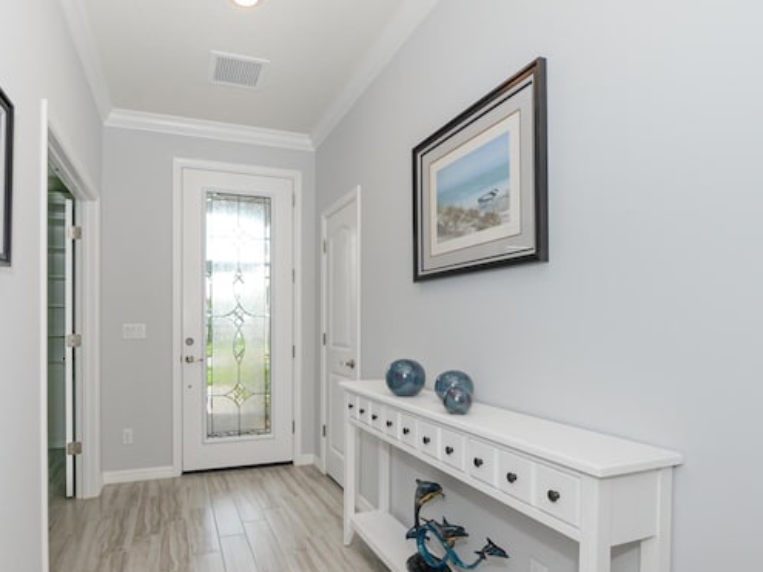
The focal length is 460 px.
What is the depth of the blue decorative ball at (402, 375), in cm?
196.9
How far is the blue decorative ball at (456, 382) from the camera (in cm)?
165.7
